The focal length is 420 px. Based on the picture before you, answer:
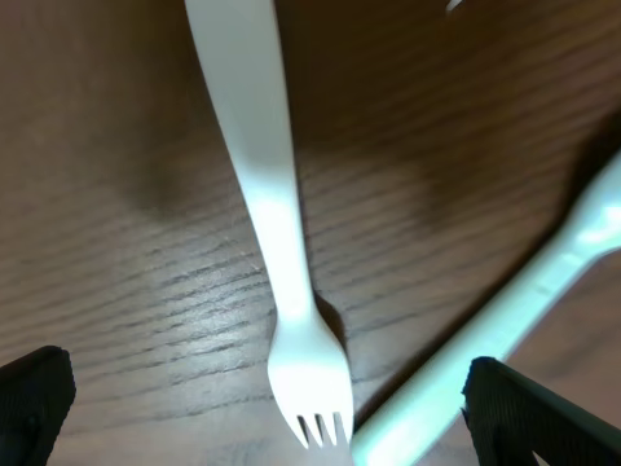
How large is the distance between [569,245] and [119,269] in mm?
137

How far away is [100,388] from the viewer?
0.479 feet

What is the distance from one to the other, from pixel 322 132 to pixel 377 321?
0.063 metres

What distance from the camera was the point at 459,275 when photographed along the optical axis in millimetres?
135

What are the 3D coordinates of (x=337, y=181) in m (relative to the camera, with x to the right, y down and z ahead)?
(0.007, -0.015, 0.125)

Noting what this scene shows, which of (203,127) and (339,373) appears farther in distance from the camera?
(339,373)

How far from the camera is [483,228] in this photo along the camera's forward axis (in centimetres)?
13.0

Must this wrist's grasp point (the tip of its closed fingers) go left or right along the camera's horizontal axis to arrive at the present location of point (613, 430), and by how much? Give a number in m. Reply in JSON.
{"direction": "right", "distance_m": 0.056}

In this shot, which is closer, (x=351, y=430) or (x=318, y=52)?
(x=318, y=52)

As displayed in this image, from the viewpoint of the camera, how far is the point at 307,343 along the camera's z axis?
13.7cm

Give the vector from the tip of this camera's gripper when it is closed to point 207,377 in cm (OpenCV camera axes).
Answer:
(-2.6, 1.6, 5.1)

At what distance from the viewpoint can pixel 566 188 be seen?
127 mm

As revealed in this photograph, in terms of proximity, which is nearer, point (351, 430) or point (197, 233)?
point (197, 233)

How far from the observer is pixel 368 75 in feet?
0.383

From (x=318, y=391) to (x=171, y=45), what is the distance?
11.7 centimetres

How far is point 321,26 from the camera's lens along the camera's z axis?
113 millimetres

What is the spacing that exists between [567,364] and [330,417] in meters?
0.079

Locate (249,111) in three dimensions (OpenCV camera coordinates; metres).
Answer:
(-0.017, -0.033, 0.115)

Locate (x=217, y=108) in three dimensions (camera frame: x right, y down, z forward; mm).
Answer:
(-26, -35, 117)

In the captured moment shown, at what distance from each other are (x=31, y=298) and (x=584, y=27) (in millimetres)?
183

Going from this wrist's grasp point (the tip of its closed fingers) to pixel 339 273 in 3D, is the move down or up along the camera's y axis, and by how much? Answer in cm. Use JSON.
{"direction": "up", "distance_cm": 2.2}

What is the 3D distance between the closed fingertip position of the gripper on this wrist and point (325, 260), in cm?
4.9

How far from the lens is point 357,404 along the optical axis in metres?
0.149

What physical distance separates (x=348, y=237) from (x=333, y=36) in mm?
57

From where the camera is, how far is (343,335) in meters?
0.141
